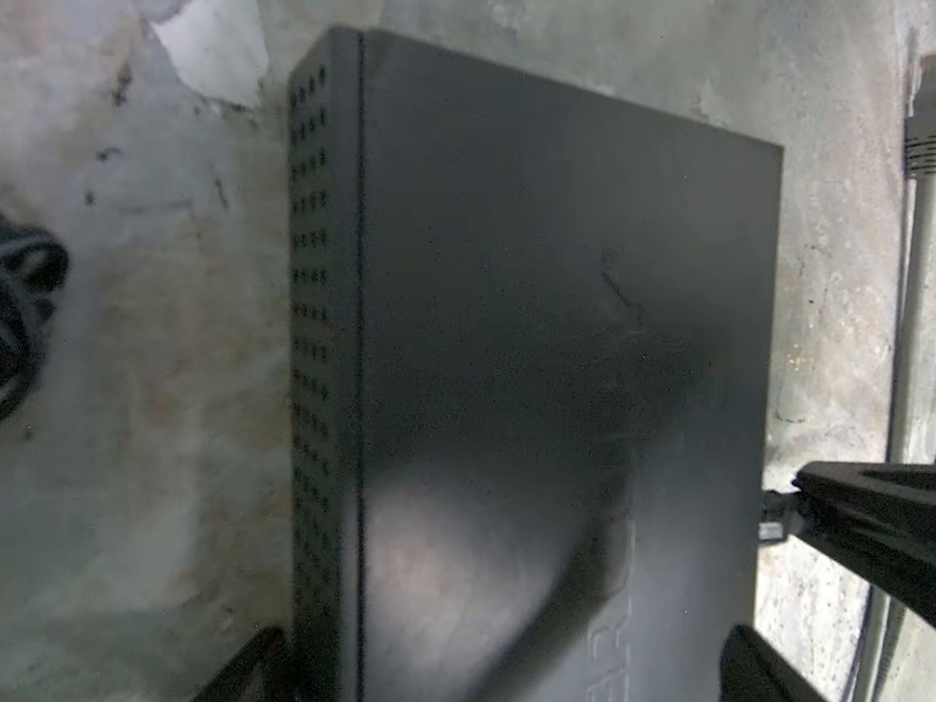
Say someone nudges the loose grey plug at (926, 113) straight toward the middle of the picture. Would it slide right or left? left
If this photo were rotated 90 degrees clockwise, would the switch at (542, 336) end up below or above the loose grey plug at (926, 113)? above
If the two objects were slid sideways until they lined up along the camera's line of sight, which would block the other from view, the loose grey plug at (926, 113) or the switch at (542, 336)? the switch
